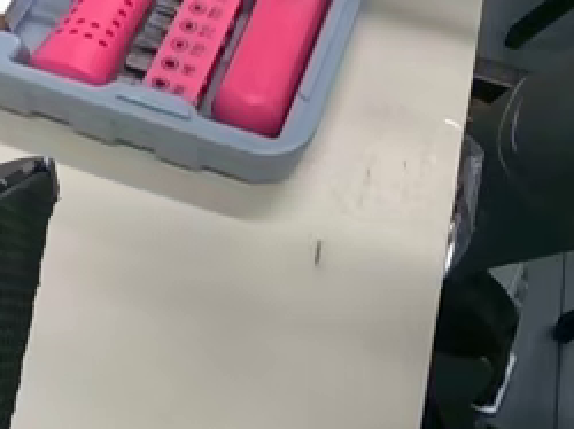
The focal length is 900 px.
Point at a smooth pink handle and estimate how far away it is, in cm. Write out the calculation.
Position in the image: (278, 24)
Opposite edges: (250, 12), (316, 38)
Span in pixels = sqrt((316 - 250)**2 + (38 - 12)**2) = 71 px
Real span ~ 2.1 cm
Distance from the camera = focal length * real span / span in pixels = 900 * 2.1 / 71 = 26.6 cm
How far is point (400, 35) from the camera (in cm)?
28.8
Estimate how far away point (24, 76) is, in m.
0.236
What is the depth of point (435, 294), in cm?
23.2
